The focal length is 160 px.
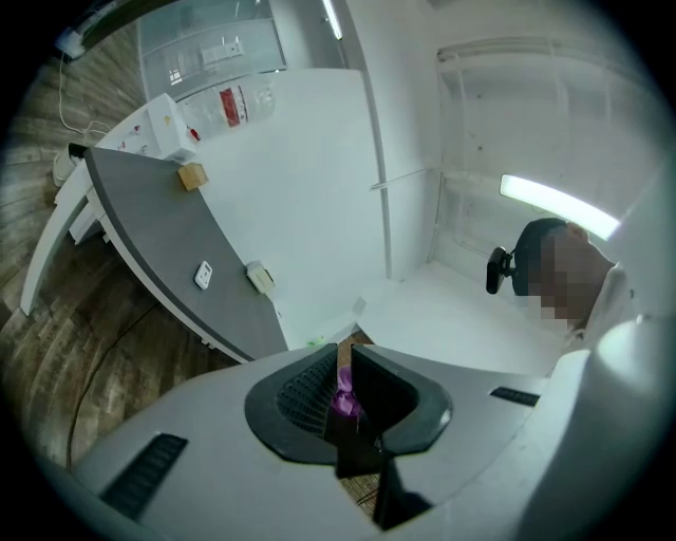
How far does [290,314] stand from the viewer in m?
1.524

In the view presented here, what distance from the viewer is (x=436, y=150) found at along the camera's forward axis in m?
1.460

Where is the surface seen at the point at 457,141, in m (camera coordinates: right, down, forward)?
(1.360, -1.453, 1.293)

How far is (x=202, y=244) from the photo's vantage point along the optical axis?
537 millimetres

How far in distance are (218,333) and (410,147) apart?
1.947 meters

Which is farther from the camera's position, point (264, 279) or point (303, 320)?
point (303, 320)

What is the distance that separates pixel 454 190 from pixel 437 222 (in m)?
0.503

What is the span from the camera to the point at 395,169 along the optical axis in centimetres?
131.5

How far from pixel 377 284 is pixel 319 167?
61.39 inches

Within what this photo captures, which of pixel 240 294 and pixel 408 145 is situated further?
pixel 408 145

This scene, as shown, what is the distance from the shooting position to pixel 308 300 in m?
1.566

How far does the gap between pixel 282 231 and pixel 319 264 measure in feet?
1.518

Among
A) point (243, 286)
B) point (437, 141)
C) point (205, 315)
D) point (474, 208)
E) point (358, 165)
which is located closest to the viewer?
point (205, 315)

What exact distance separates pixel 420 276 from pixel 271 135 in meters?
2.412

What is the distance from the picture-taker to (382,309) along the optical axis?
2014 mm

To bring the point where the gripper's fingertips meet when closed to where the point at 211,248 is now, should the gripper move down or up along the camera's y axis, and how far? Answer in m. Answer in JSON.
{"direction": "up", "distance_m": 0.136}

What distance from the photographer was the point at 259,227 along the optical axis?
3.329ft

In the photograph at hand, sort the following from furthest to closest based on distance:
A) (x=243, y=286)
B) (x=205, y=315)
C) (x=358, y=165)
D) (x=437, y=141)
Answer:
(x=437, y=141) → (x=358, y=165) → (x=243, y=286) → (x=205, y=315)

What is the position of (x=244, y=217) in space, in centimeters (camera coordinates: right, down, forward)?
(-62.9, -32.6, 93.0)

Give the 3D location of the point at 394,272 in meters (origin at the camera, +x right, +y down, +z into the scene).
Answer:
(0.723, 0.073, 2.047)

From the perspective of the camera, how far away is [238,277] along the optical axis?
813 millimetres

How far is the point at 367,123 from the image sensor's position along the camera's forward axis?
3.318ft

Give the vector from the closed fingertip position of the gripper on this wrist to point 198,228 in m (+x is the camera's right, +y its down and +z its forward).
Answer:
(-0.624, -0.218, 0.435)

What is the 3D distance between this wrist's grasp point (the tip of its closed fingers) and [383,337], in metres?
1.892

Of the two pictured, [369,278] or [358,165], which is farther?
[369,278]

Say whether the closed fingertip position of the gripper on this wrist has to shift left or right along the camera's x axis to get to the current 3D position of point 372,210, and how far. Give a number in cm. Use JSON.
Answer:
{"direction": "right", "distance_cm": 30.1}

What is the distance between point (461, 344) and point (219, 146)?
2.714m
